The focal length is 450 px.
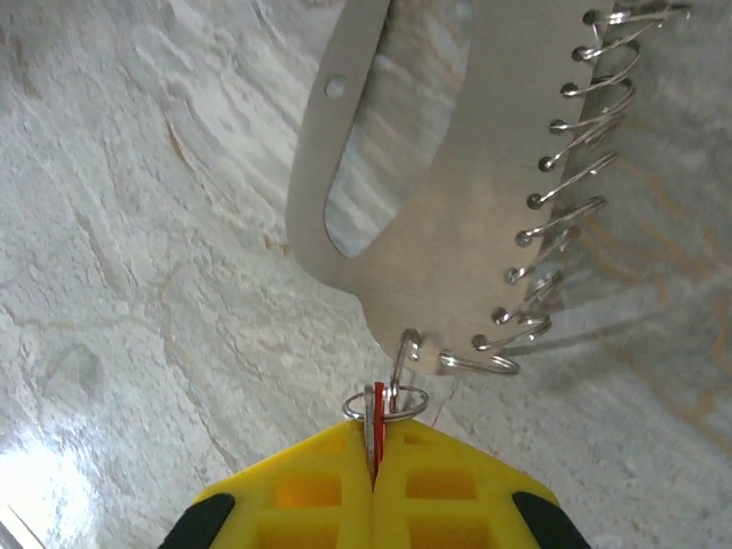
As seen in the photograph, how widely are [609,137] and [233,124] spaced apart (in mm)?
124

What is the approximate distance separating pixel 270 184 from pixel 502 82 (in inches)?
3.24

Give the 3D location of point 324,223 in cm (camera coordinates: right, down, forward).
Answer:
(-1.4, -1.7, 15.0)

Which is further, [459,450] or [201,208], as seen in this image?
[201,208]

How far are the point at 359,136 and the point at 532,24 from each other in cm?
5.9

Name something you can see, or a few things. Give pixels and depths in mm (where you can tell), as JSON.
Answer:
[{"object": "keys", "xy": [379, 410], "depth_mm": 89}, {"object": "keyring", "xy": [413, 345]}]

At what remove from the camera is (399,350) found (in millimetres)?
137

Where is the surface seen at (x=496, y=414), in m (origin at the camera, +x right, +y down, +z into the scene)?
(0.038, 0.041, 0.130)

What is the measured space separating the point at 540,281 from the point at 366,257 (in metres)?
0.053

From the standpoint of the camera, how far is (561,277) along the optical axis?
0.124 m

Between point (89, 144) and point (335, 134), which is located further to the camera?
point (89, 144)

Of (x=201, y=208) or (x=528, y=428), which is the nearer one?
(x=528, y=428)

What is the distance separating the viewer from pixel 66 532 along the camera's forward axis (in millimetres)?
187

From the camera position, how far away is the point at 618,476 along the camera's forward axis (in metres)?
0.118

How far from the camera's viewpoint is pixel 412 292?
135 mm

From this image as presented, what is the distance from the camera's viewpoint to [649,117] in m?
0.118

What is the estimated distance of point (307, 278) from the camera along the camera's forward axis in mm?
152

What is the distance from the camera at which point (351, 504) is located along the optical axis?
0.061m
